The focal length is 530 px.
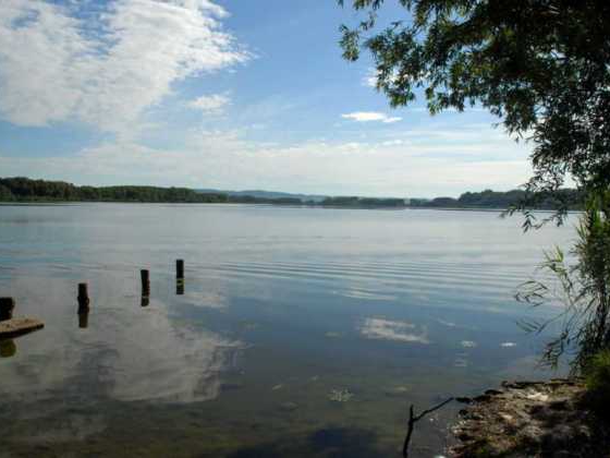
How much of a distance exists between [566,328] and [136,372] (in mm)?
13456

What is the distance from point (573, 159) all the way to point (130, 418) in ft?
33.2

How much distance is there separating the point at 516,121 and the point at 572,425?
6.21 m

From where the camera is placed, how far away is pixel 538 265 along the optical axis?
37.1 metres

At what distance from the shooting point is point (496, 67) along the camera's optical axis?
10.8 m

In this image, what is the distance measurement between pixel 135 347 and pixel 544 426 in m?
11.7

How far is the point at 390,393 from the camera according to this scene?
12.3 m

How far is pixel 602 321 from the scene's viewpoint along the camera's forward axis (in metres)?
13.7

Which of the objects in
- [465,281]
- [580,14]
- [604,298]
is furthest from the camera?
[465,281]

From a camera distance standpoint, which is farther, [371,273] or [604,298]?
[371,273]

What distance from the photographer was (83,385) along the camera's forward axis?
41.8 feet

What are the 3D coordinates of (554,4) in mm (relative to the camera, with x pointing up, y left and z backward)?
(3918, -4376, -9148)

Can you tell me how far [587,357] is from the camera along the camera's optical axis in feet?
41.1

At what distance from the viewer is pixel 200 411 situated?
11.2m

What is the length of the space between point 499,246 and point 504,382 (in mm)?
43164

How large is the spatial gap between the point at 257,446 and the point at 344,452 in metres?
1.58

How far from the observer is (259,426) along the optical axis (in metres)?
10.4

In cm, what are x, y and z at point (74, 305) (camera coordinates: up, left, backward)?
(-325, 973, -2262)

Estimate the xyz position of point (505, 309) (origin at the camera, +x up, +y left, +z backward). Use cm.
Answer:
(-342, -858, -2235)

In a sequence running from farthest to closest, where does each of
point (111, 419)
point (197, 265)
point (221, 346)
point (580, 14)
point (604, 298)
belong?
1. point (197, 265)
2. point (221, 346)
3. point (604, 298)
4. point (111, 419)
5. point (580, 14)

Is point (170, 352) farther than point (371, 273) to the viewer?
No

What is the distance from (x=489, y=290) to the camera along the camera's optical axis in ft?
88.9

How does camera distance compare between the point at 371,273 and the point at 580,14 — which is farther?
the point at 371,273
